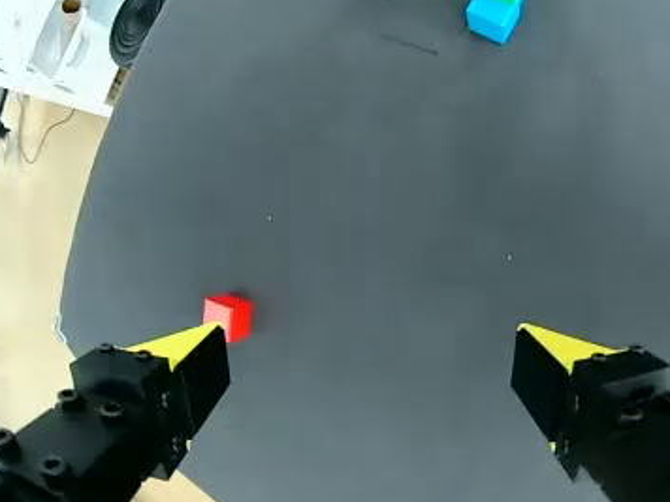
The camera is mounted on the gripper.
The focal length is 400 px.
What depth would a depth sensor at the camera report for the spot at x=335, y=294? around 30.3 cm
how much further back is the spot at x=230, y=314 compared to the spot at x=446, y=51 around 4.9 cm
How far is the spot at x=234, y=78 located from the spot at x=230, y=314? around 21.0 cm
Find the depth of the spot at x=234, y=78. around 33.2 cm
Range to the spot at x=554, y=156? around 23.6 cm
